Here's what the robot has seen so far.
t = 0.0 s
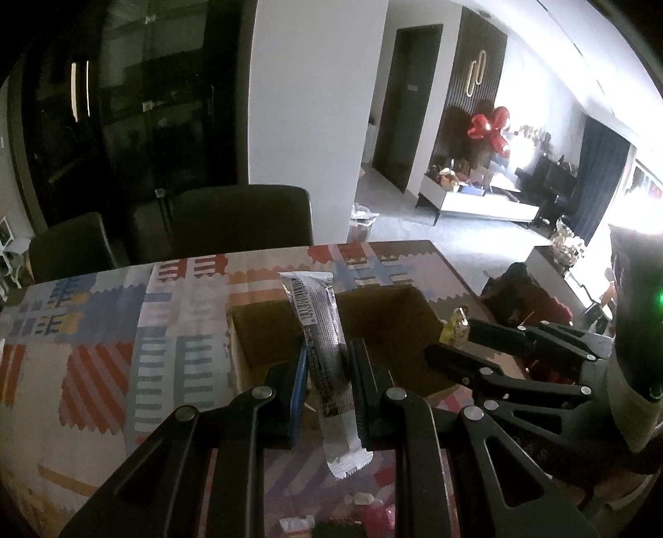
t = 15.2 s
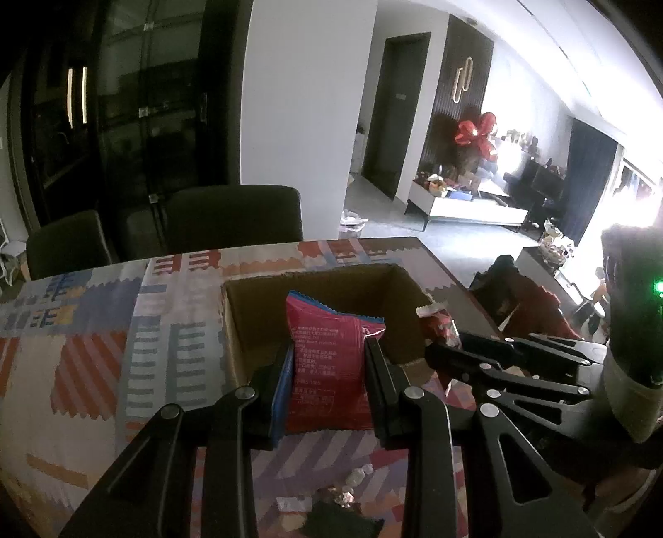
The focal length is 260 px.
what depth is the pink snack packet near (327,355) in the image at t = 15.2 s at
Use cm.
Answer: about 11.2 cm
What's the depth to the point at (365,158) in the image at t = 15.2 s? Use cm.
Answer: about 336.3 cm
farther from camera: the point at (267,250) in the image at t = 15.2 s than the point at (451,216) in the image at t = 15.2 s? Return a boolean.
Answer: false
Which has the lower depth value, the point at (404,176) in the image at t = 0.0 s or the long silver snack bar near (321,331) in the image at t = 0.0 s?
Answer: the long silver snack bar near (321,331) in the image at t = 0.0 s
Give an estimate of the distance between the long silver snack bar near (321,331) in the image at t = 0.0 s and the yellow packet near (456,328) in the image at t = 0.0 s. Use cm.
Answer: about 9.9 cm
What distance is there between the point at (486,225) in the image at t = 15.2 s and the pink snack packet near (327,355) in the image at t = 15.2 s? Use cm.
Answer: about 346.6 cm
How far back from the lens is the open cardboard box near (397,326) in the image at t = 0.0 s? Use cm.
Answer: about 36.9 cm
